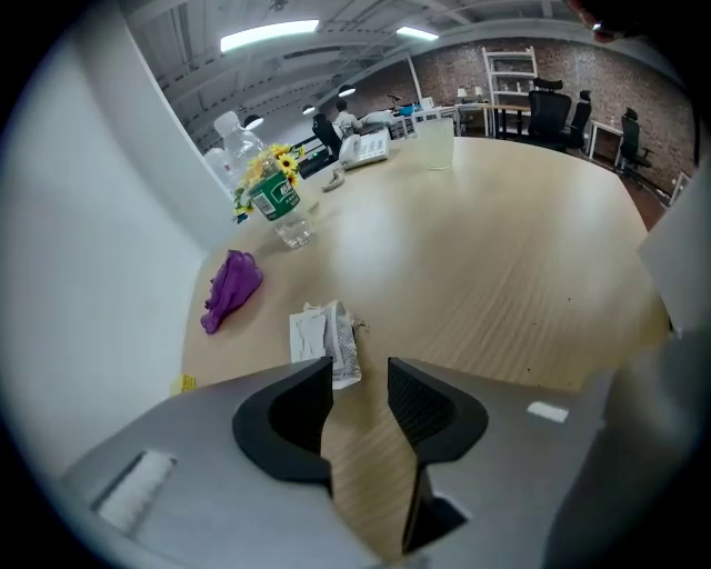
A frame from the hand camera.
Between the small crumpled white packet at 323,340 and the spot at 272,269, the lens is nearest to the small crumpled white packet at 323,340.
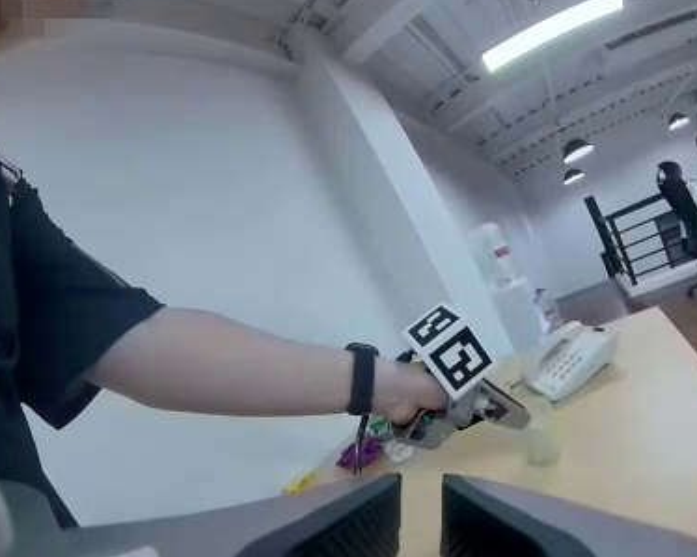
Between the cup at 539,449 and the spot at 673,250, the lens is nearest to the cup at 539,449.
